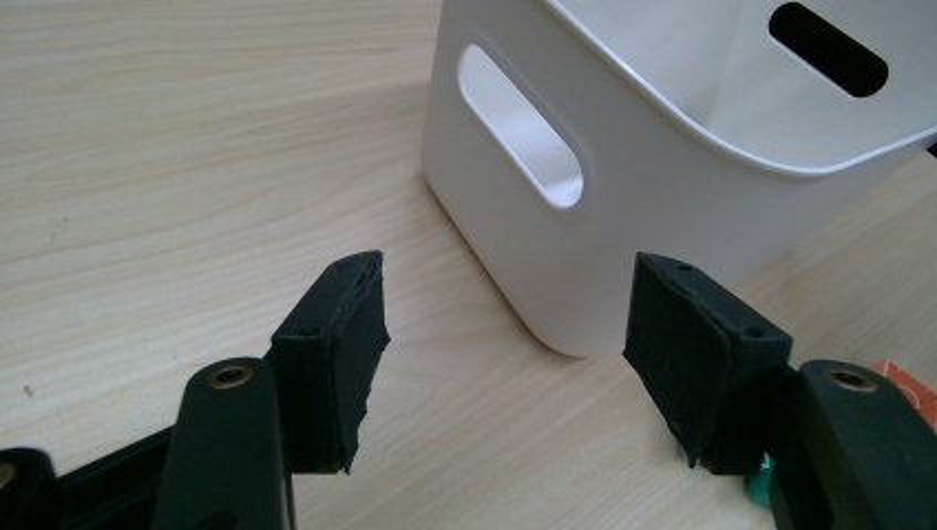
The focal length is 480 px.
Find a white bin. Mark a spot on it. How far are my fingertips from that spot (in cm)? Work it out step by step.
Where the fingertips would meet: at (511, 292), depth ≈ 11.2 cm
White bin: at (639, 129), depth ≈ 14.0 cm
Forward = object depth - fingertip depth = 14.0 - 11.2 = 2.8 cm
Right of the fingertips ≈ 4.0 cm
Down from the fingertips ≈ -4.6 cm
Distance = √(forward² + right² + down²) = √(2.8² + 4.0² + (-4.6)²) = 6.7 cm
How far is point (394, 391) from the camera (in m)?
0.22
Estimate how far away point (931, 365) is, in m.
0.31
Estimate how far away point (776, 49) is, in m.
0.32
